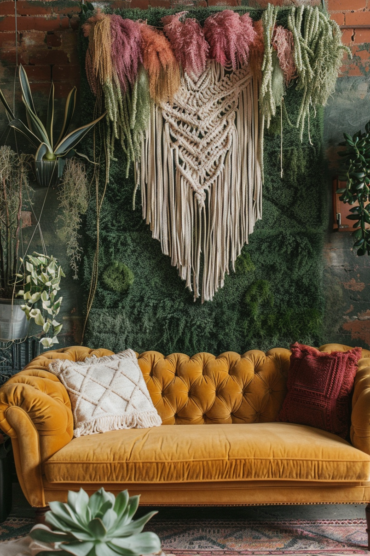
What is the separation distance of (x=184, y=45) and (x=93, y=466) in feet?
7.26

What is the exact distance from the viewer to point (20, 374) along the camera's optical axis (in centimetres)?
218

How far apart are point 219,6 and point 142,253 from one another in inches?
61.2

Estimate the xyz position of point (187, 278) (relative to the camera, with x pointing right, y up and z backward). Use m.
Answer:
(0.02, -0.01, -2.81)

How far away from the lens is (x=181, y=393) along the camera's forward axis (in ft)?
8.23

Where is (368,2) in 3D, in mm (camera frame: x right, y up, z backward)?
(1119, 1682, -2857)

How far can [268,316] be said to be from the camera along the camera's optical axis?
111 inches

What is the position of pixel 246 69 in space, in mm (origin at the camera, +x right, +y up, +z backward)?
(354, 1201, -2711)

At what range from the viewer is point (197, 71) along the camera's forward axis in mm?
2698

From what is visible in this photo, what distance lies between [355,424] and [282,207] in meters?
1.32

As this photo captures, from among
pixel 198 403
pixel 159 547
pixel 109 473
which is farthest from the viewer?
pixel 198 403

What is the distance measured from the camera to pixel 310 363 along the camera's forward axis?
236 centimetres

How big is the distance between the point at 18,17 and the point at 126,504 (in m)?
2.91

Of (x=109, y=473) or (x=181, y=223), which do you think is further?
(x=181, y=223)

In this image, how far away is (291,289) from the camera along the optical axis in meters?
2.82

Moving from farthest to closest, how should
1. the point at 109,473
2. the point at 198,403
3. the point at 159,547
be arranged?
the point at 198,403
the point at 109,473
the point at 159,547

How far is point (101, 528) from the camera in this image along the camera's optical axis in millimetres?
1065

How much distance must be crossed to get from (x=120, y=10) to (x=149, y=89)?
0.52 metres

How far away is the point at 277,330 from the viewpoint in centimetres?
280

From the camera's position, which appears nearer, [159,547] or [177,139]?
[159,547]

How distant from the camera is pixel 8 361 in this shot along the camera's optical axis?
9.03ft

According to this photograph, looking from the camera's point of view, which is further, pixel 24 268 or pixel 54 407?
pixel 24 268

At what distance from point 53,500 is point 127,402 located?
0.53 m
